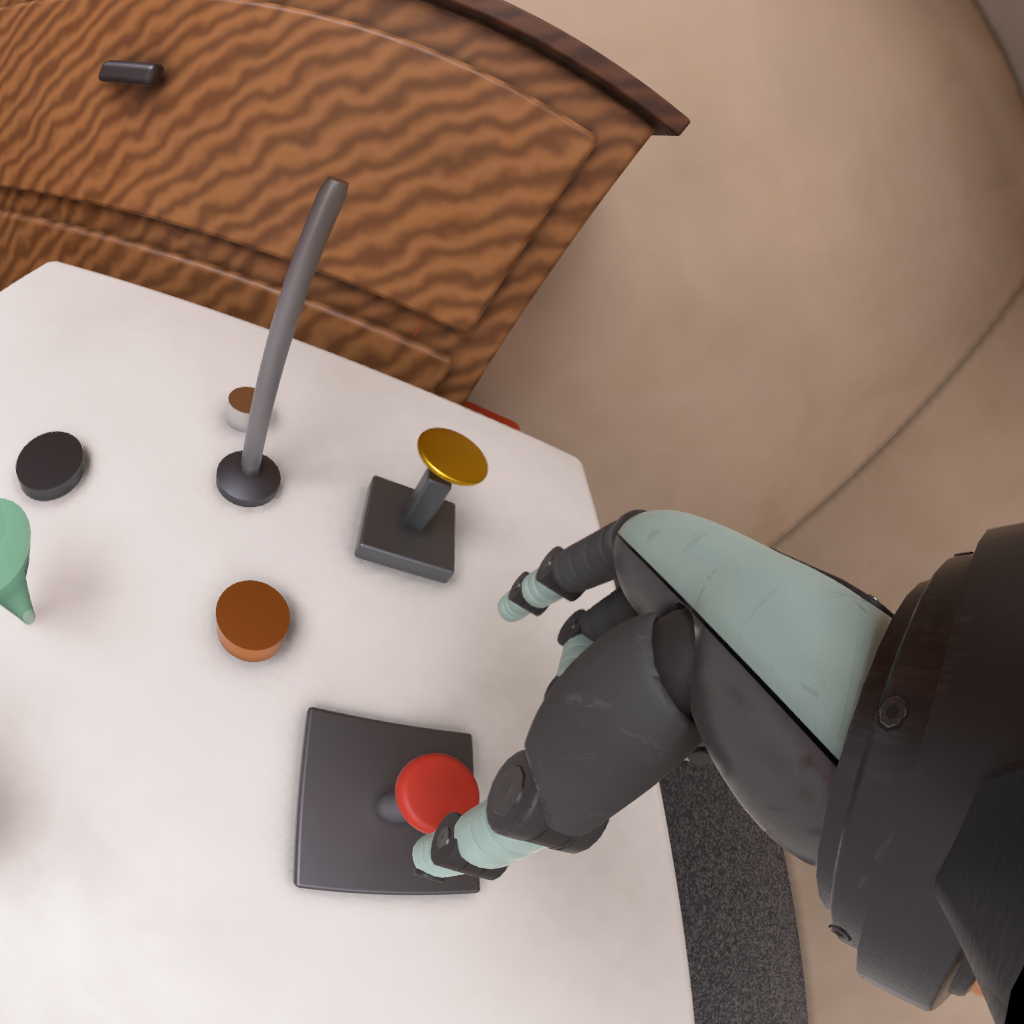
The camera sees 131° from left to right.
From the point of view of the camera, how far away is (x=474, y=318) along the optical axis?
54.0 cm

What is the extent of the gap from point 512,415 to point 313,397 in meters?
0.897

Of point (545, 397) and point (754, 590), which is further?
point (545, 397)

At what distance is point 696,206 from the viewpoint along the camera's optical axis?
844 millimetres

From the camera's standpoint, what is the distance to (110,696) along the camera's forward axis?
0.545 ft

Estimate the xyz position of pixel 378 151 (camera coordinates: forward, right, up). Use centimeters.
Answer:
(37.0, -14.8, 40.1)

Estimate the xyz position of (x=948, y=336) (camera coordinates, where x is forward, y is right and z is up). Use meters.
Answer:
(1.040, 1.674, 0.673)

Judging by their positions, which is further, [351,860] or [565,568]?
[351,860]

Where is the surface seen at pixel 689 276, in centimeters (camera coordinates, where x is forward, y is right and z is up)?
(98.2, 45.6, 60.5)

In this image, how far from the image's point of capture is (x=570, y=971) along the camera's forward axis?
0.185 meters

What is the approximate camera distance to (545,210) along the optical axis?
0.442 metres

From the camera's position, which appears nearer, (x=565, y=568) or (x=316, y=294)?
(x=565, y=568)

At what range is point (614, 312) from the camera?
105.8cm

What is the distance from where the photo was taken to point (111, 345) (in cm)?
29.9

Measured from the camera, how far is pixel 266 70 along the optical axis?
0.266m

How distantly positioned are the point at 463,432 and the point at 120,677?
1.399 ft

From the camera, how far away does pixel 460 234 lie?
45.7 cm

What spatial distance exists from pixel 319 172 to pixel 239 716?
21.15 inches

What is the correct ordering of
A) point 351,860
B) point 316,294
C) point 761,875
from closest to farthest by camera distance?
point 351,860, point 316,294, point 761,875

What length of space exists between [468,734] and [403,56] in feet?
2.086

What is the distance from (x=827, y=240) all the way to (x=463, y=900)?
4.928 feet

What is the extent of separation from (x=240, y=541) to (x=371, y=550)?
0.326ft

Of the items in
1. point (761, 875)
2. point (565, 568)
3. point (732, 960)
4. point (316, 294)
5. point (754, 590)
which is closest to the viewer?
point (754, 590)
